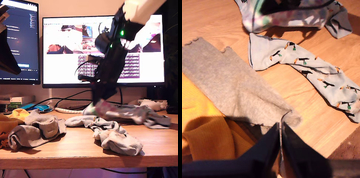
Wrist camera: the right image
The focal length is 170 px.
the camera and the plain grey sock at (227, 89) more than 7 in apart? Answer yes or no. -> Yes.
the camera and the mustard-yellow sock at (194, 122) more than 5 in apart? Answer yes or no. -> Yes.
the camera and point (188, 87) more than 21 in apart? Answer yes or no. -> No.
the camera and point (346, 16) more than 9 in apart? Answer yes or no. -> Yes.
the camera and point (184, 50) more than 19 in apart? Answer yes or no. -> No.
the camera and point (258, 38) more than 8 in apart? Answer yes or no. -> Yes.
